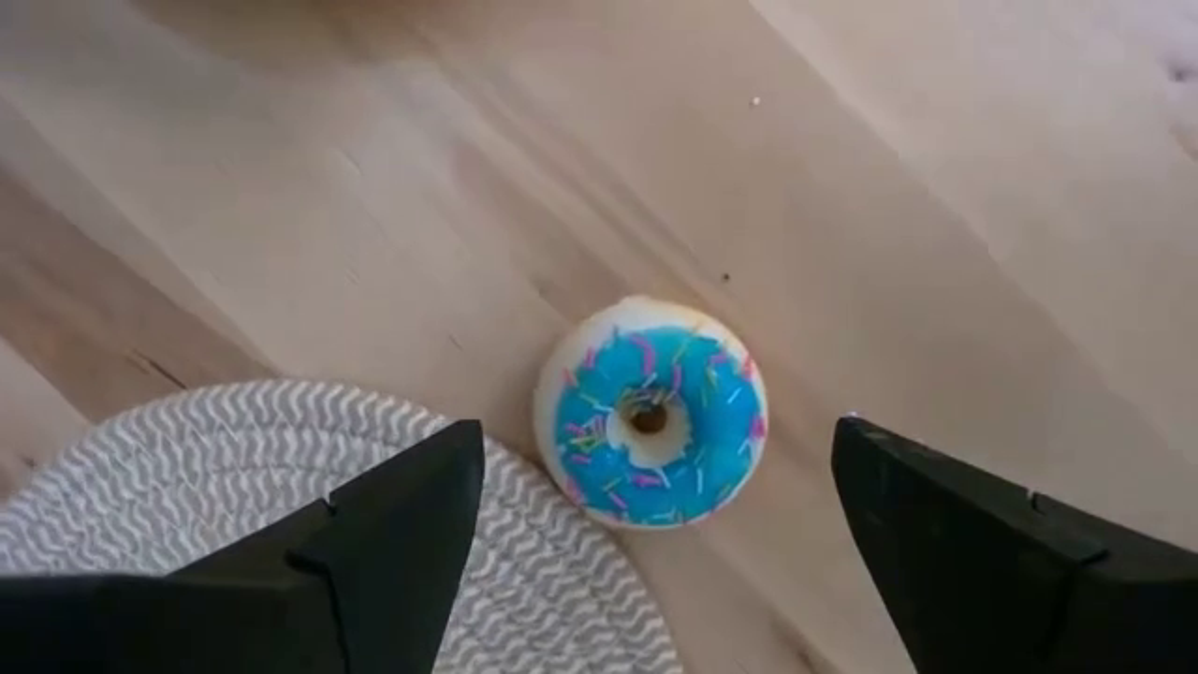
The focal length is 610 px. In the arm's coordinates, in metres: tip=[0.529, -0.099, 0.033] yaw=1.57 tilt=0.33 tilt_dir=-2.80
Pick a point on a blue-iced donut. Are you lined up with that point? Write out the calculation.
Blue-iced donut: at (648, 416)
Going straight down, the gripper lands at: (671, 425)
Offset right in the picture ~ -0.005 m
Offset up in the picture ~ 0.001 m
Picture right, in the arm's axes = (cos(yaw), sin(yaw)) = (cos(1.57), sin(1.57)) = (0.001, 1.000)
Picture up, in the arm's axes = (-sin(yaw), cos(yaw)) = (-1.000, 0.001)
Move = offset right * picture right + offset up * picture up = -0.005 * (0.001, 1.000) + 0.001 * (-1.000, 0.001) = (-0.001, -0.005) m
Target = tip + move = (0.529, -0.099) + (-0.001, -0.005) = (0.528, -0.104) m
Length of the move = sqrt((-0.001)**2 + (-0.005)**2) = 0.005 m
Lined up (within 0.02 m)? 0.005 < 0.02, so yes
